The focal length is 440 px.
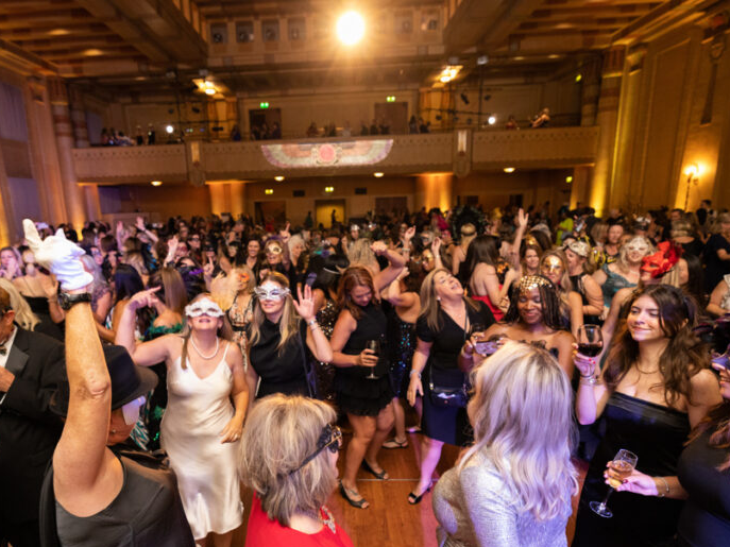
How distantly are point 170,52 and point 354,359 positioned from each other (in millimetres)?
14614

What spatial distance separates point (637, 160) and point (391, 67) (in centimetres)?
906

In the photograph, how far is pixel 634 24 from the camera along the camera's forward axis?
602 inches

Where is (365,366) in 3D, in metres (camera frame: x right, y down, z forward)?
(-0.02, 0.66, 3.04)

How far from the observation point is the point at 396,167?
17132 millimetres

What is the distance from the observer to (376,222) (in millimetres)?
16110

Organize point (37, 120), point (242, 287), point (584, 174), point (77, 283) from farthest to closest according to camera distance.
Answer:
1. point (584, 174)
2. point (37, 120)
3. point (242, 287)
4. point (77, 283)

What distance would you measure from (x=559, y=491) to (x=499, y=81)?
2282cm

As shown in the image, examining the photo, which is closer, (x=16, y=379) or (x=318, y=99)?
(x=16, y=379)

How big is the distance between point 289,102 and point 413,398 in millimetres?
20376

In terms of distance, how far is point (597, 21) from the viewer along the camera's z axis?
15.3 meters

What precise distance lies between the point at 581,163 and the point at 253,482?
18420mm

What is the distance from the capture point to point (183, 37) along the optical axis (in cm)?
1270

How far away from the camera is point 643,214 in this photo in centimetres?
1480

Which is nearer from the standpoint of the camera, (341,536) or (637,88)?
(341,536)

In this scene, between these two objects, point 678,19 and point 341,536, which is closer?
point 341,536

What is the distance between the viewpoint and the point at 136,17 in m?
10.7

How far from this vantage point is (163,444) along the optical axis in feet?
7.82

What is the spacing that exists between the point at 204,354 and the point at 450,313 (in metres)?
1.60

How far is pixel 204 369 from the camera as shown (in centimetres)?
232

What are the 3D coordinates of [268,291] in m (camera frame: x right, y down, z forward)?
(-0.63, 0.12, 2.73)

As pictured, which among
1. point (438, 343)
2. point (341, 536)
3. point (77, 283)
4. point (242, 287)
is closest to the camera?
point (77, 283)

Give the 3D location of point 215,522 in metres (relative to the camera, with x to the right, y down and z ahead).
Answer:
(-0.87, 1.44, 2.38)
